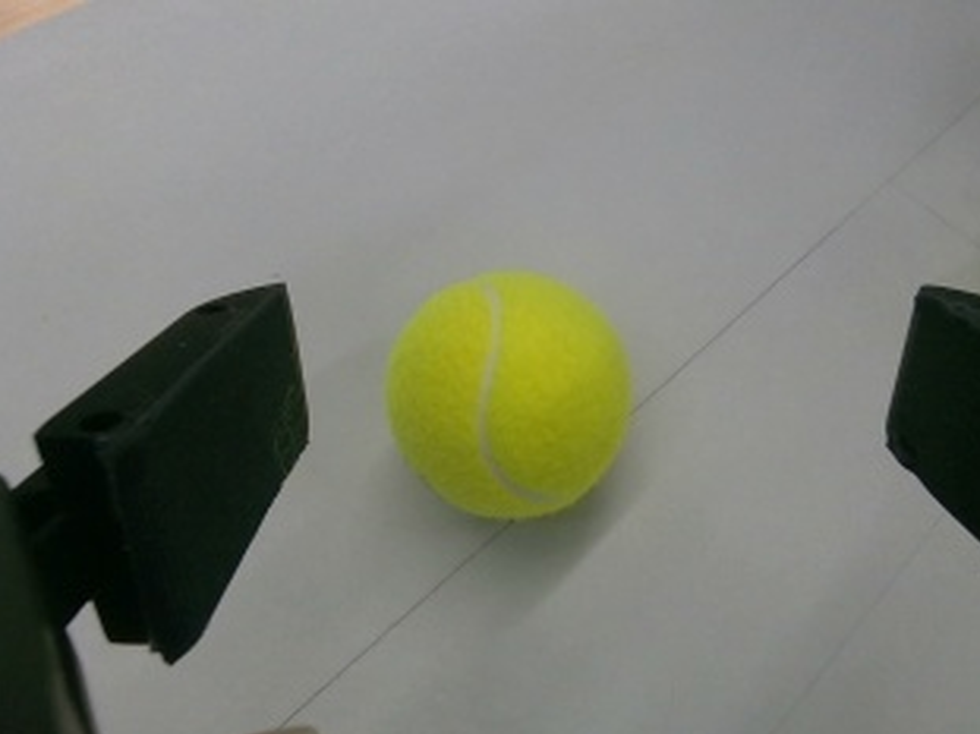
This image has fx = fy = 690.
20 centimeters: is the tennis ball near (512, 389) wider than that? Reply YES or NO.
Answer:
NO
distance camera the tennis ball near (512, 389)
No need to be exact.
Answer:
around 16 centimeters
